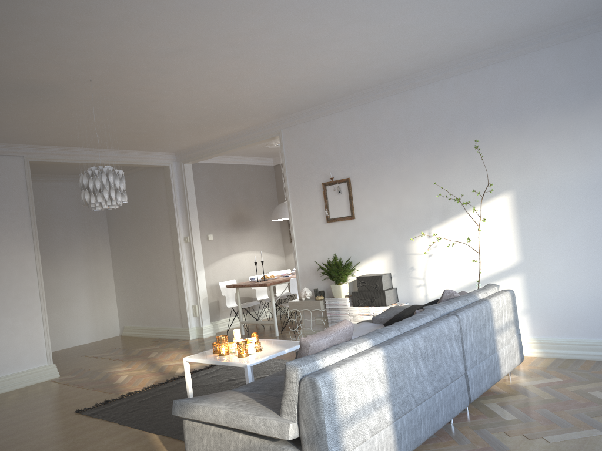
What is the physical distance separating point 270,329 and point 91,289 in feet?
10.6

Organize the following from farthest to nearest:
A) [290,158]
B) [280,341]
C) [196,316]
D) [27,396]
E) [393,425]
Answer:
[196,316] → [290,158] → [27,396] → [280,341] → [393,425]

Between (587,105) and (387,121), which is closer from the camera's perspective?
(587,105)

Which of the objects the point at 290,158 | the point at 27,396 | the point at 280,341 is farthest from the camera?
the point at 290,158

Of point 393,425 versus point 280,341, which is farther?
point 280,341

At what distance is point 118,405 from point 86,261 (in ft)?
15.0

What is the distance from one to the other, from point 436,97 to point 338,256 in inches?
80.7

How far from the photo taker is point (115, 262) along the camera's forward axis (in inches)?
353

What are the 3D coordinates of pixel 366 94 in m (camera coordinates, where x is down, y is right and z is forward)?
(-1.49, 0.70, 5.56)

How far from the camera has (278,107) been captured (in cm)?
581

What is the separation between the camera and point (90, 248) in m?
8.78

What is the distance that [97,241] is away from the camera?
889 cm

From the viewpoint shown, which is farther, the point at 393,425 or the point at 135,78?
the point at 135,78

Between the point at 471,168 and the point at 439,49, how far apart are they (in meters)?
1.14

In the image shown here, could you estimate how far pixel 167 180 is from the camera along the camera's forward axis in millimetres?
7819

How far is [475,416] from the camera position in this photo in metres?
3.44

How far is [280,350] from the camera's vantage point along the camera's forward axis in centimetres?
385

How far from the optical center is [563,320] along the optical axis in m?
4.52

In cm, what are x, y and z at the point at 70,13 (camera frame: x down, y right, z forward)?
(-130, -136, 307)

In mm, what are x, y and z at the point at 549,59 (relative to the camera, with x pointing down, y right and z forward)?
(-1483, 2118, 4434)

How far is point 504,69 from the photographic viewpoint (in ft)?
15.4

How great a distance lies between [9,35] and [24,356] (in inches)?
159

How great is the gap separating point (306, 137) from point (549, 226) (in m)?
2.89
